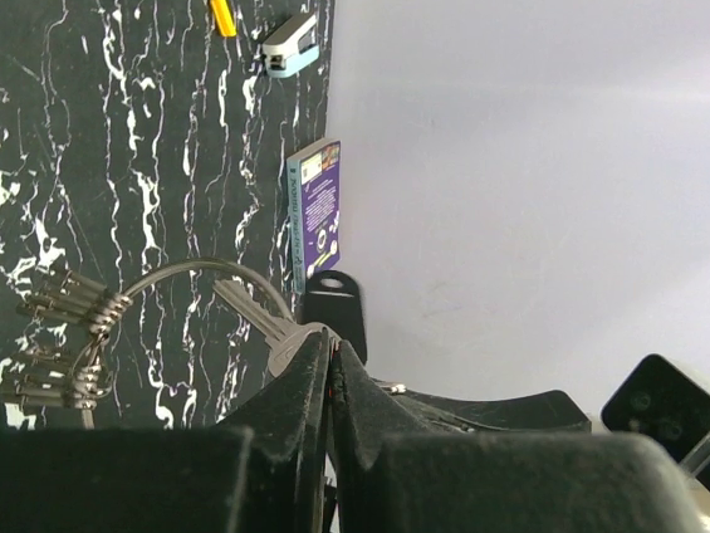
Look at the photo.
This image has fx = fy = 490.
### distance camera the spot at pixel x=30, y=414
31 centimeters

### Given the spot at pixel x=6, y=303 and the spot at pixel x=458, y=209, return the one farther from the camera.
The spot at pixel x=458, y=209

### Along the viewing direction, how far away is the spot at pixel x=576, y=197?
70 centimeters

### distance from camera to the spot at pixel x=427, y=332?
80 centimeters

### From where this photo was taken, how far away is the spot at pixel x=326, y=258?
77 centimeters

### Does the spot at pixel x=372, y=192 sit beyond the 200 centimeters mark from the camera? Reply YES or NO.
NO

